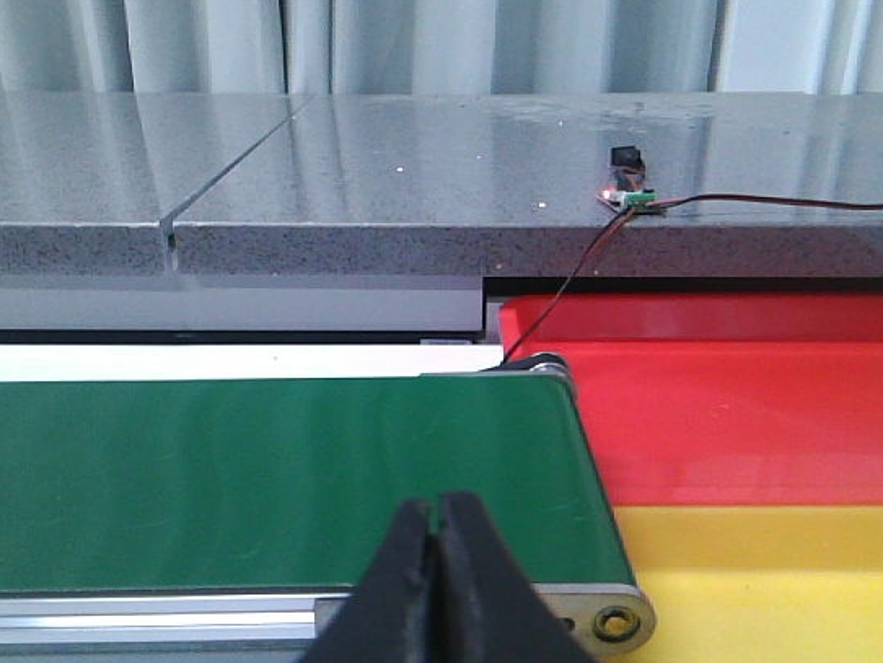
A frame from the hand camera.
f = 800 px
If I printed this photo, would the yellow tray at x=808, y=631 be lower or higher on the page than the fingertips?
Lower.

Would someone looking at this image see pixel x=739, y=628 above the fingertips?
No.

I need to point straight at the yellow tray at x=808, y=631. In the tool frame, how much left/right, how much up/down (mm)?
Right by 152 millimeters and down by 161 millimeters.

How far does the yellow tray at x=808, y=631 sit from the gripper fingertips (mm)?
284 millimeters.

